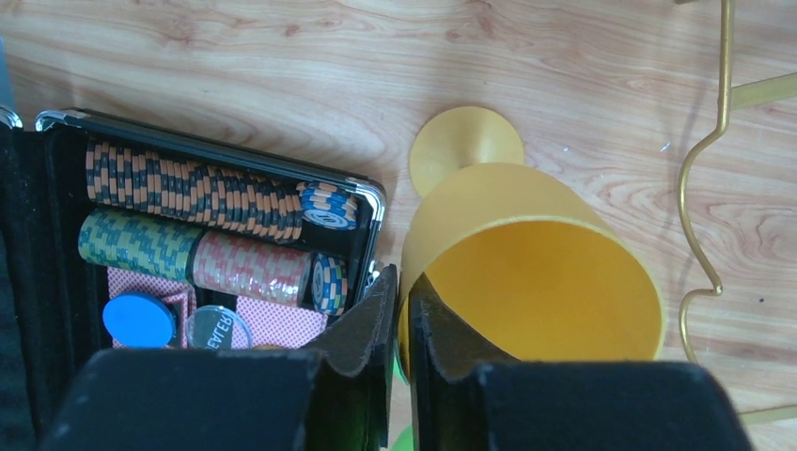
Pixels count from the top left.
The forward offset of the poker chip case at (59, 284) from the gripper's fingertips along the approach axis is 6.0 centimetres.
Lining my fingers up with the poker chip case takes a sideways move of 23.1 centimetres left.
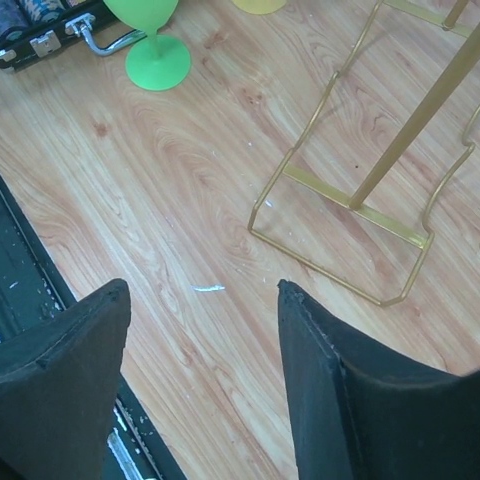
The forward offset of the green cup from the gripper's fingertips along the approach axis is 38.7 centimetres.
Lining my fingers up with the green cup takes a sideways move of 6.3 centimetres left.
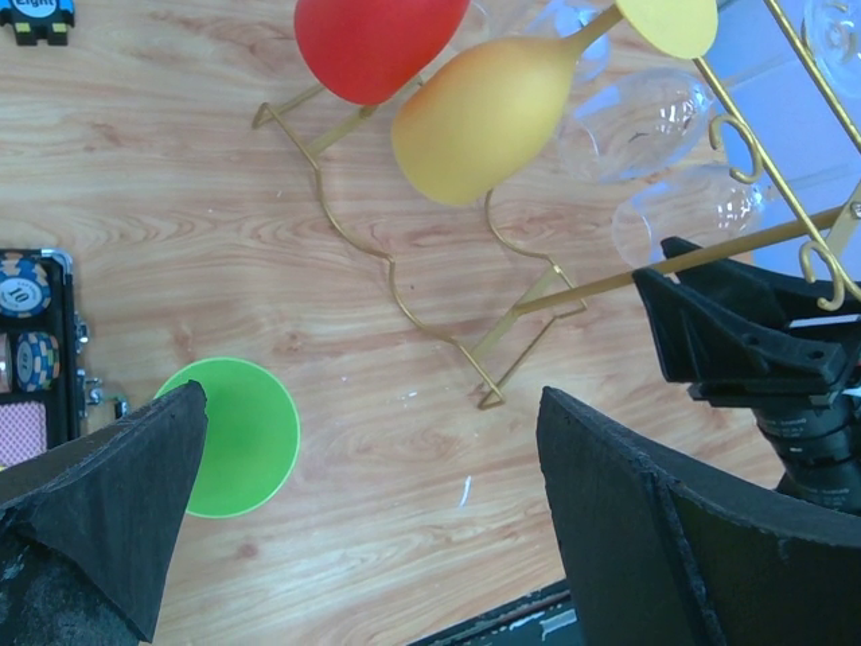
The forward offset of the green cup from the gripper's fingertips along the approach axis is 7.2 centimetres.
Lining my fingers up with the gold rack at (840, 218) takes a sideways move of 23.6 centimetres right.
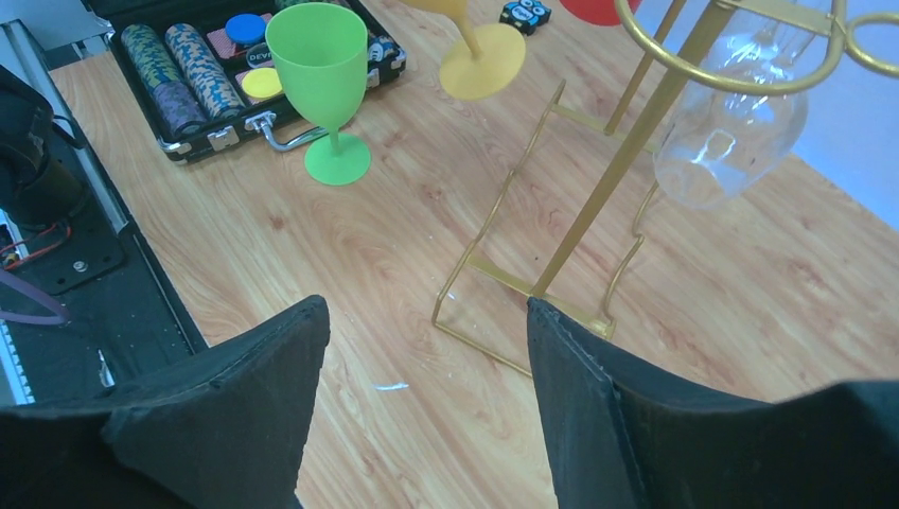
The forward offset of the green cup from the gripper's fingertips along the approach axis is 32.8 centimetres.
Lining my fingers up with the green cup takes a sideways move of 11.1 centimetres left.
